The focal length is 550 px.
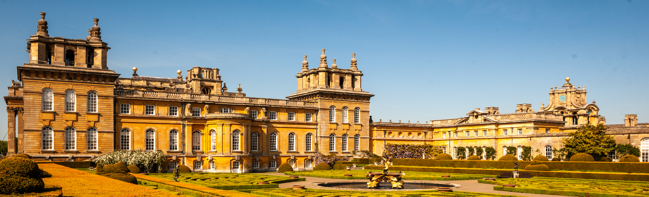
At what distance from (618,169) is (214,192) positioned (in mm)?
30475

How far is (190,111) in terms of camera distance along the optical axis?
49.4 metres

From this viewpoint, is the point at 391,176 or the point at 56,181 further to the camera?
the point at 391,176

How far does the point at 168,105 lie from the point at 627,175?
35802mm

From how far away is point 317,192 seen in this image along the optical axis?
24959mm

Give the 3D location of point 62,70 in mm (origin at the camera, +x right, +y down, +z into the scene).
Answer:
(-20276, -2154, 42485)

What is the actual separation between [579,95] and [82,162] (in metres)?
64.3

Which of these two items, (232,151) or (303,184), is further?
(232,151)

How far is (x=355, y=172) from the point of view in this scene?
44083mm

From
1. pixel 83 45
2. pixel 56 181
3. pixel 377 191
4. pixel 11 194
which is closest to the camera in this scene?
pixel 11 194

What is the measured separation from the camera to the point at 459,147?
208ft

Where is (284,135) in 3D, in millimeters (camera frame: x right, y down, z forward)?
(-4015, 3731, 54644)

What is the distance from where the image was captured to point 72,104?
43354 millimetres

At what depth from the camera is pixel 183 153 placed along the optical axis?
48477 millimetres

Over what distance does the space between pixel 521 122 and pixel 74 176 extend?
46.2 m

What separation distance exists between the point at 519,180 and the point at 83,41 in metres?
34.1

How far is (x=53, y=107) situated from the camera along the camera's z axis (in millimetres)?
42540

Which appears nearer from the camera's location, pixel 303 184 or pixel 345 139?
pixel 303 184

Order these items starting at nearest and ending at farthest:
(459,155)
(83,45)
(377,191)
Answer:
(377,191) → (83,45) → (459,155)

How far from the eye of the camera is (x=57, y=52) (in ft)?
141

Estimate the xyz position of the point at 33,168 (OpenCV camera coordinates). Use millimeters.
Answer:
(-8708, 2105, 16424)

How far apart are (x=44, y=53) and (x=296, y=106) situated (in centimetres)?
2336

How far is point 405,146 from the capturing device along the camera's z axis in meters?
61.7
